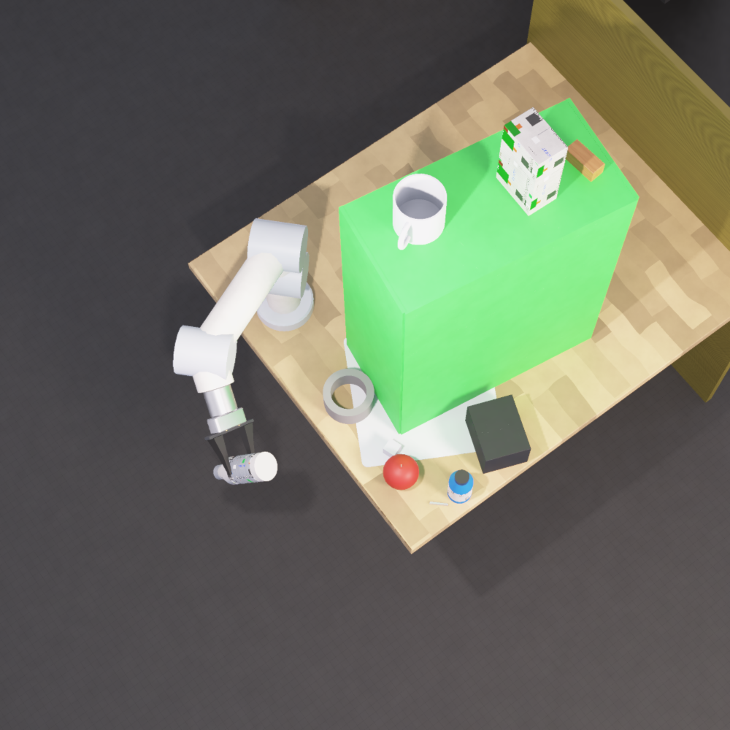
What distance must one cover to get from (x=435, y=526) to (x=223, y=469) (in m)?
0.451

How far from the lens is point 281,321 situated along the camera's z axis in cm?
301.5

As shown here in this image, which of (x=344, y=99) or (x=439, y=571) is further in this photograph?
(x=344, y=99)

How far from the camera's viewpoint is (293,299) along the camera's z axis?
9.764ft

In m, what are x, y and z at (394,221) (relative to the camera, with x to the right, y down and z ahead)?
(0.051, -0.248, 2.424)

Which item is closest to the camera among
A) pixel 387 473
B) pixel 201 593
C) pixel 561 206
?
pixel 561 206

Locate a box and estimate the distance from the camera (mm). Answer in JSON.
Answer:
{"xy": [531, 160], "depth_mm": 2316}

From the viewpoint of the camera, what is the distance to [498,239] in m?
2.442

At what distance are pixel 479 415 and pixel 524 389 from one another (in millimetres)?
163

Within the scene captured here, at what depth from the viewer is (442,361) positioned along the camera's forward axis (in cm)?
268.6

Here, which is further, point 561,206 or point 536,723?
point 536,723

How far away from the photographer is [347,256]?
2.596m

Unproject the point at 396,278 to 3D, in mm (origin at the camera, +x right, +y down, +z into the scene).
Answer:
(55, -149, 2415)

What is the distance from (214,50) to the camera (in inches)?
162.31

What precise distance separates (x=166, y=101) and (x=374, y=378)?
151.1 centimetres

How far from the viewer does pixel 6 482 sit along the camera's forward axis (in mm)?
3614

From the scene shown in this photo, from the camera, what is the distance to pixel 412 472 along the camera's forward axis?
9.357ft

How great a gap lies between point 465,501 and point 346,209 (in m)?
0.732

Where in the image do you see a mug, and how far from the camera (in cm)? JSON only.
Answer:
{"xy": [418, 209], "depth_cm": 246.2}
